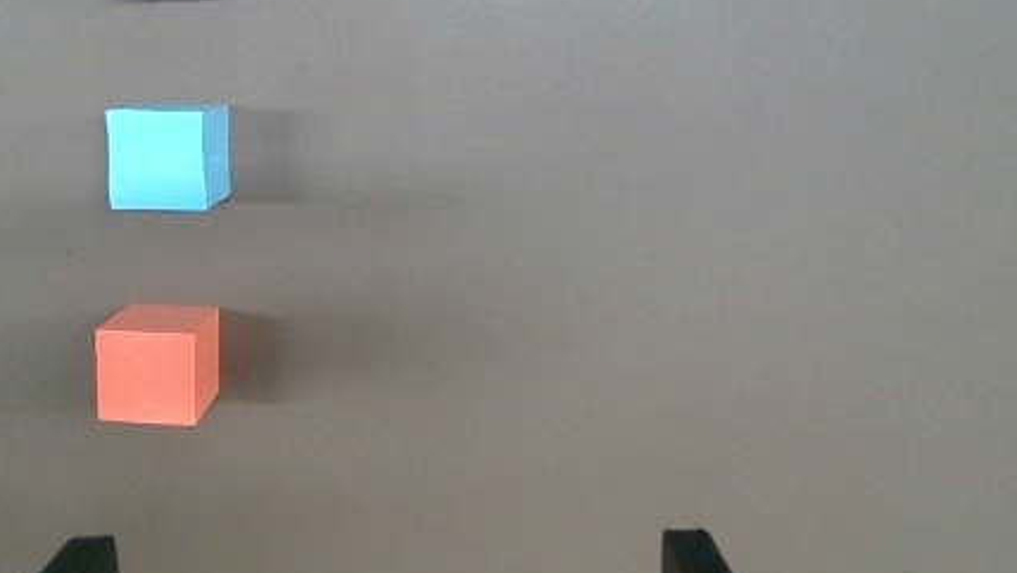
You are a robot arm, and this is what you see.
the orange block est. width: 2.9 inches
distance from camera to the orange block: 22.4 inches
